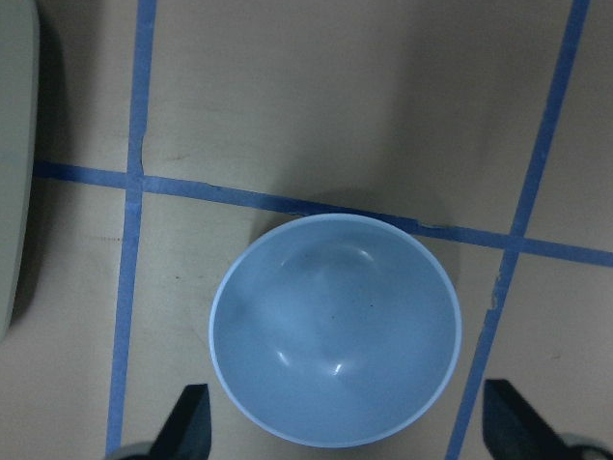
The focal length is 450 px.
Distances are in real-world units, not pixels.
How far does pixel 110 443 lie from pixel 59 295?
0.11 metres

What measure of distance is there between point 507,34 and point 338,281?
17.5cm

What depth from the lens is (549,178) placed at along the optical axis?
0.28 meters

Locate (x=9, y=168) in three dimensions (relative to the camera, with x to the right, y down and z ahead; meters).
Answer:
(-0.160, -0.033, 0.241)

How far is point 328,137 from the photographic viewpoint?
0.876 feet

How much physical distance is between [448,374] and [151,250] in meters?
0.19

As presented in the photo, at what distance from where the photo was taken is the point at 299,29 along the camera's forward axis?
0.828 feet

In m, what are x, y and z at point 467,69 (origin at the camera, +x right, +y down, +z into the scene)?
(0.093, -0.093, 0.259)

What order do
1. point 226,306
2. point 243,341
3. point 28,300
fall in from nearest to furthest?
point 226,306 < point 243,341 < point 28,300

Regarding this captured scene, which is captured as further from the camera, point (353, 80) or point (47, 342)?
point (47, 342)

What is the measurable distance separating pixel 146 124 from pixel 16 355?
18.0 centimetres

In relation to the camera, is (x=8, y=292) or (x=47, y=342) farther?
(x=47, y=342)

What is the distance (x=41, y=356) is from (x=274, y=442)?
0.561 feet

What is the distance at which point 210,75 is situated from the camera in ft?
0.84

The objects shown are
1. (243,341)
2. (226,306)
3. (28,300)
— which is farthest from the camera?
(28,300)

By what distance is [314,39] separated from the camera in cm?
25.4

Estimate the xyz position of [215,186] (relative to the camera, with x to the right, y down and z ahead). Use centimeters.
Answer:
(-5.5, -2.6, 27.3)

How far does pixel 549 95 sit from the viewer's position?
0.26 metres

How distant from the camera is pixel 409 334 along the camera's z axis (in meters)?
0.28

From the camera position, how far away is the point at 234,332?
0.844 feet

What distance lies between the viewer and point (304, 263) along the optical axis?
0.28 metres

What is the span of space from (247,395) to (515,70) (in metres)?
0.24

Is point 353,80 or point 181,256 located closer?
point 353,80
